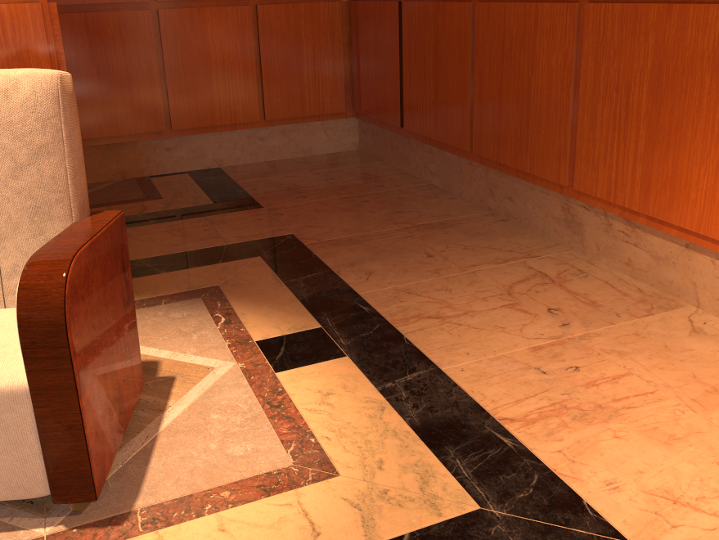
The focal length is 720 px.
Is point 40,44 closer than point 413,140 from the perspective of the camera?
Yes

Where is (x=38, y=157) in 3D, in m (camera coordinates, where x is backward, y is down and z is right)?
(-1.83, -0.29, -0.82)

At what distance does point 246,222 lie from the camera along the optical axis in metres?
3.73

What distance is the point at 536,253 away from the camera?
125 inches

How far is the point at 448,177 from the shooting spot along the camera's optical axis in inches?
162

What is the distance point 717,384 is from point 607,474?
60 cm

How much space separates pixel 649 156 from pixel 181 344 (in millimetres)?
1793

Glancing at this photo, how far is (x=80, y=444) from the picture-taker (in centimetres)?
163

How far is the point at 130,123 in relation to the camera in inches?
179

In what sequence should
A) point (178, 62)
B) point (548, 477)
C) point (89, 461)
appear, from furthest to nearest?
point (178, 62)
point (548, 477)
point (89, 461)

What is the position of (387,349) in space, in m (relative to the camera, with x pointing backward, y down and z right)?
(-2.40, 0.26, 0.09)

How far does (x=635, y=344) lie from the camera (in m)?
2.38

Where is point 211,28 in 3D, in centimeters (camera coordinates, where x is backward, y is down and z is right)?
(-454, -154, -94)

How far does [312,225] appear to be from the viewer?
12.0 feet

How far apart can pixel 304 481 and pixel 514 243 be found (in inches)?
72.7

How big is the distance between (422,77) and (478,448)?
8.84 ft

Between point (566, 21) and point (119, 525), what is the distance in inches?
95.6

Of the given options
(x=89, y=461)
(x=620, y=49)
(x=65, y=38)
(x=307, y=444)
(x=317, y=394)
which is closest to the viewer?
(x=89, y=461)

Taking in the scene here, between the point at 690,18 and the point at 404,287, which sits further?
the point at 404,287

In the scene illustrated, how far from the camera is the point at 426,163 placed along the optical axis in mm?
4344

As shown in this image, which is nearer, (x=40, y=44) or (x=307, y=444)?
(x=307, y=444)

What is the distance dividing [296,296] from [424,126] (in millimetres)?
1754

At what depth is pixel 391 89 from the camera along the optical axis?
14.7ft
